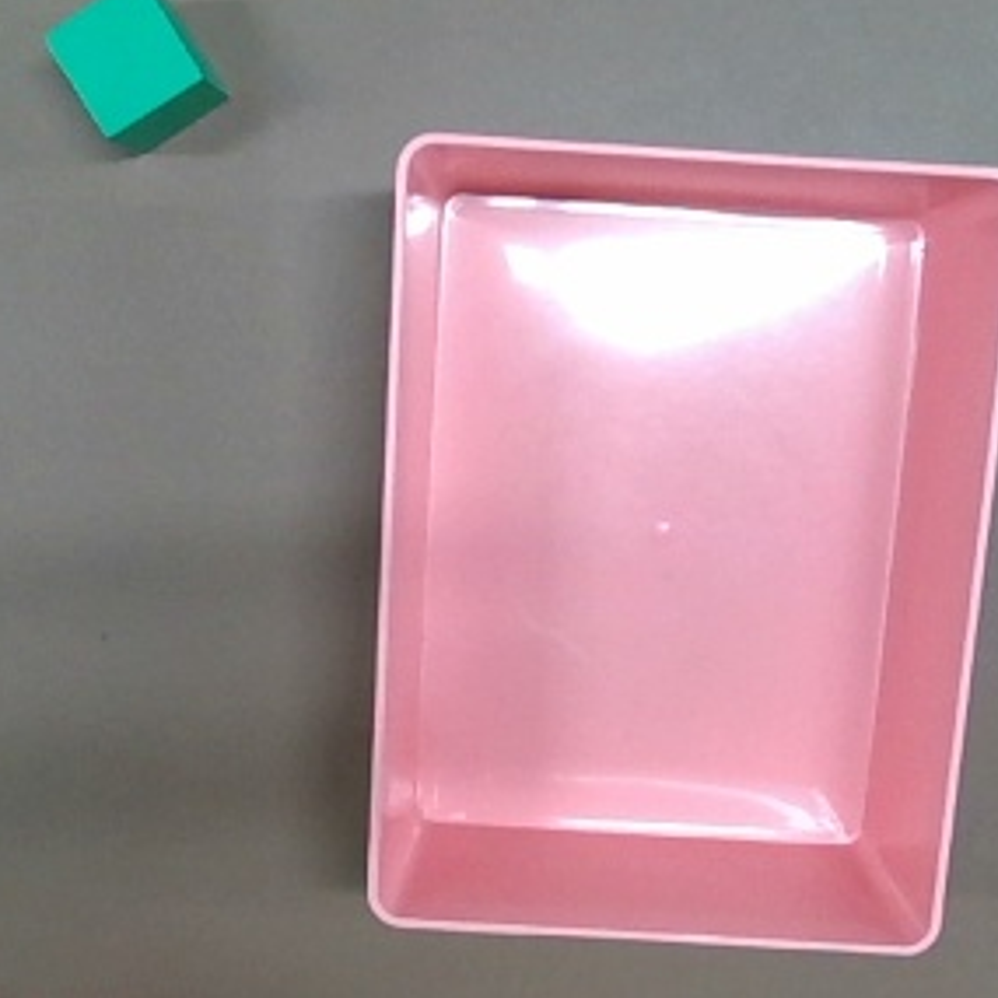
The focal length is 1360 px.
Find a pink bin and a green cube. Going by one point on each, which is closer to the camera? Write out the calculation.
Pink bin: at (698, 383), depth ≈ 62.4 cm
Green cube: at (127, 57), depth ≈ 55.7 cm
Compare the depths: 55.7 < 62.4
Answer: green cube
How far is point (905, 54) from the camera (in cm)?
59.6
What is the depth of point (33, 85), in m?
0.604
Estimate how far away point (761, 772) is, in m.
0.660
